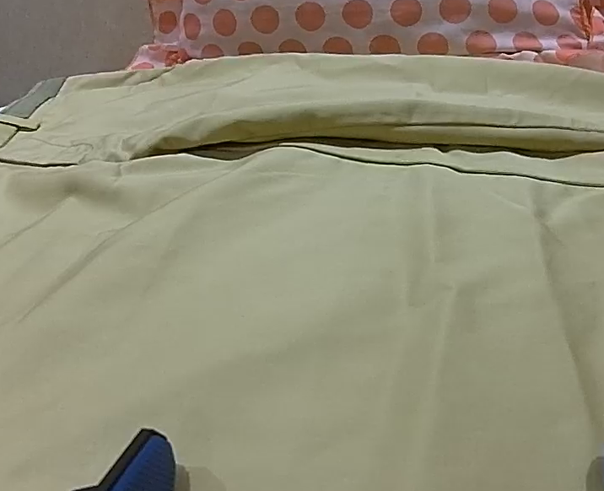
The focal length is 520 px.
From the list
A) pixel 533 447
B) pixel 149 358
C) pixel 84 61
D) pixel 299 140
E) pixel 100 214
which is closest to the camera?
pixel 533 447

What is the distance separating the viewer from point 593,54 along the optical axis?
1.295 ft

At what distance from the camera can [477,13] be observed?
42.8 cm

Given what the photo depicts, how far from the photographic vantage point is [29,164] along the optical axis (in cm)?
30.7

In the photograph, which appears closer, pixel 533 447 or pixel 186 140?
pixel 533 447

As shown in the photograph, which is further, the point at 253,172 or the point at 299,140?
the point at 299,140

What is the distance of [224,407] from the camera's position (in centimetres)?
13.0

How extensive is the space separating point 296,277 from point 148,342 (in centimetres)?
5.5

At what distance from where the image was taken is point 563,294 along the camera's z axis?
153 mm

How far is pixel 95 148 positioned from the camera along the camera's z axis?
1.004 ft

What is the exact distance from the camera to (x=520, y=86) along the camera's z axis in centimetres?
35.2

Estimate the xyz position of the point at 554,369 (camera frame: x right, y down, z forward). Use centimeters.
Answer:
(6.7, 3.3, 12.4)

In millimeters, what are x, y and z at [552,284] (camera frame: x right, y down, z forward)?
(82, 12, 157)

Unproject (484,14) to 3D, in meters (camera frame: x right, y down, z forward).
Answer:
(0.160, -0.219, 0.428)

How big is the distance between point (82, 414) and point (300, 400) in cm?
6.2

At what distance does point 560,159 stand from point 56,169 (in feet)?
0.926

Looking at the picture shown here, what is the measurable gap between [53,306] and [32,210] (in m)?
0.102

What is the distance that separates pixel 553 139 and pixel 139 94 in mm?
339

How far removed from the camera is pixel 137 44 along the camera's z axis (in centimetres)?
65.3

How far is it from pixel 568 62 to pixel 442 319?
1.221 feet

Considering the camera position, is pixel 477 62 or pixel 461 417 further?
pixel 477 62

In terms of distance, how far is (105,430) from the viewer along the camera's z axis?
4.92 inches

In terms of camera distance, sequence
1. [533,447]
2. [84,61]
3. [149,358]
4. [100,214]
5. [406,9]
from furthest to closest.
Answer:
[84,61]
[406,9]
[100,214]
[149,358]
[533,447]
